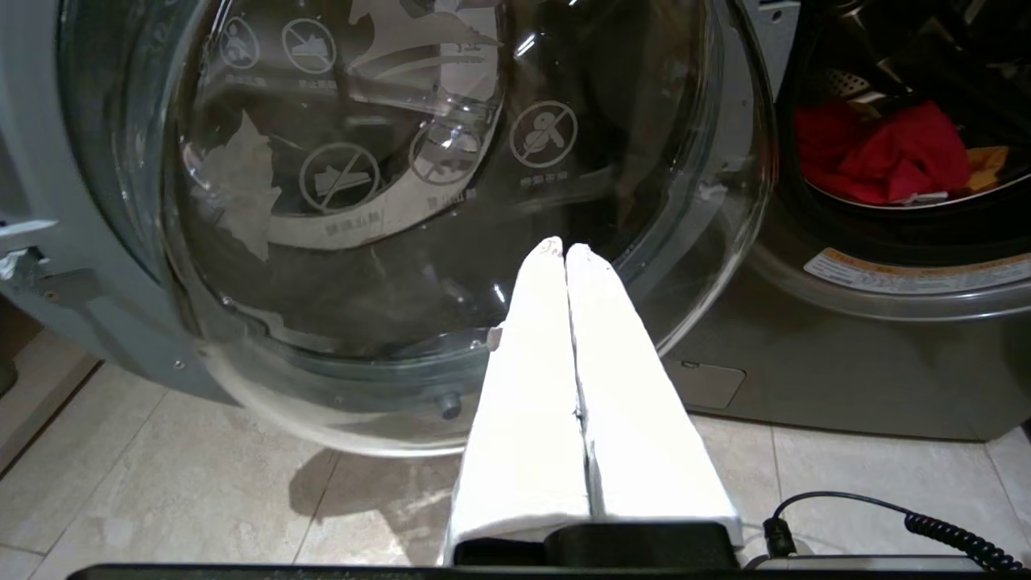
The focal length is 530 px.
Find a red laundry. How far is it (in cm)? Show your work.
Pixel: (889, 159)
Edge pixels: (883, 119), (883, 204)
Apparent span = 204 - 119 = 85 px
True span ≈ 10.6 cm
Distance = focal length * true span / apparent span = 530 * 10.6 / 85 = 66.1 cm
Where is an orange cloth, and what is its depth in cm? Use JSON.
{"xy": [986, 158], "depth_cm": 64.7}
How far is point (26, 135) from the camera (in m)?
0.248
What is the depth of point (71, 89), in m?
0.244
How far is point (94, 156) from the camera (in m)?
0.266
